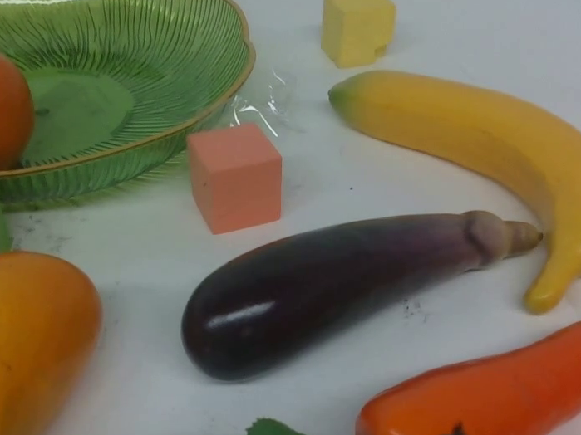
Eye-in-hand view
width of the pink cube (cm)	4.4
the pink cube seen at column 237, row 160 ↔ the plate seen at column 133, row 63 distance (cm)	18.2
